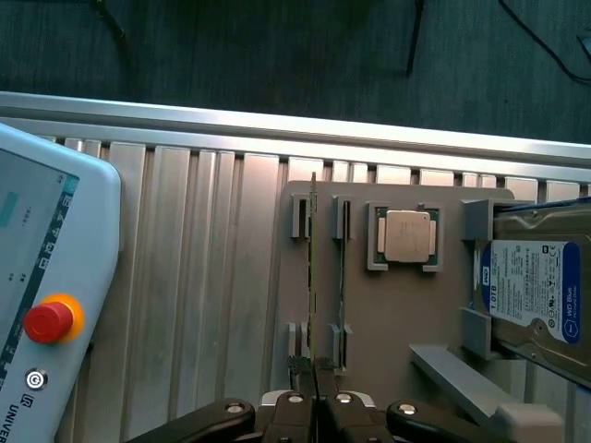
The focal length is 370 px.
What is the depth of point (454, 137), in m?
0.333
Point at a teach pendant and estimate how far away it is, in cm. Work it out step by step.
Location: (37, 231)
Edges: (60, 146), (60, 421)
Span in pixels = 421 - 146 = 275 px
Actual span ≈ 21.5 cm
Depth = focal length · actual span / span in pixels = 370 · 21.5 / 275 = 28.9 cm
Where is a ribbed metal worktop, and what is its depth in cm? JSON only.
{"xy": [203, 276], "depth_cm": 32.0}
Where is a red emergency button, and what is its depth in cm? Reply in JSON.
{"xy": [48, 320], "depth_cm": 25.6}
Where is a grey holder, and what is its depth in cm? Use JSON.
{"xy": [388, 313], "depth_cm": 31.7}
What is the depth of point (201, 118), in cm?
32.5
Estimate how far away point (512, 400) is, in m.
0.212
